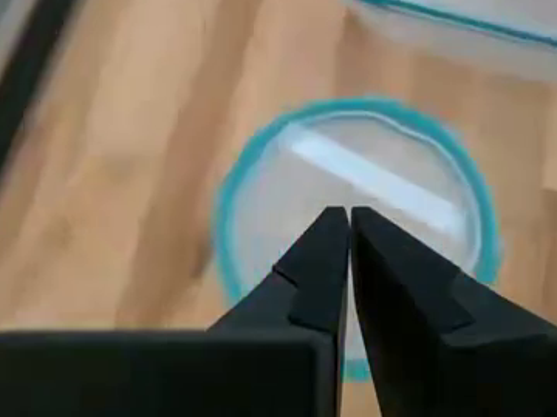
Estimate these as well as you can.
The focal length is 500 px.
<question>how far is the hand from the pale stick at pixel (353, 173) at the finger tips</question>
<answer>9.8cm.</answer>
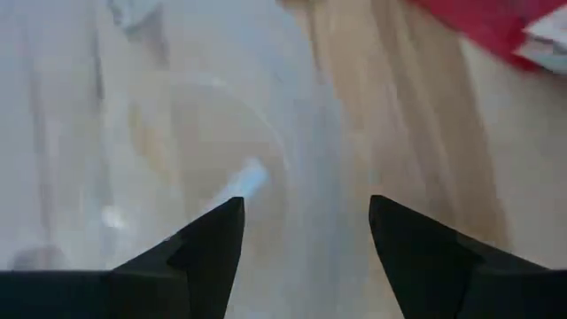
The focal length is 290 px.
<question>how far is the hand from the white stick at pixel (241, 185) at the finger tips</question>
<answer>3.9cm.</answer>
